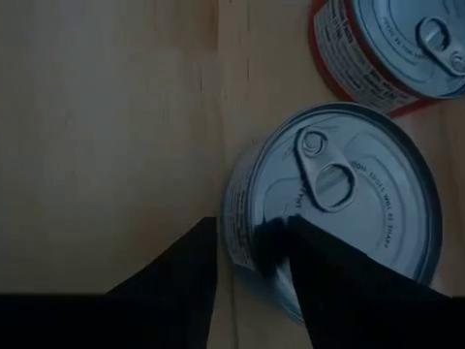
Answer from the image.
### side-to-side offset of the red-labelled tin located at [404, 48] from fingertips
Right: 0.069 m

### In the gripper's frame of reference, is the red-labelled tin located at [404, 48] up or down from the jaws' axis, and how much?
Up: 0.060 m

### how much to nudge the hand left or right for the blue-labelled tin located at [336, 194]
Right: 0.031 m

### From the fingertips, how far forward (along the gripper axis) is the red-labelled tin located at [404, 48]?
Approximately 0.052 m

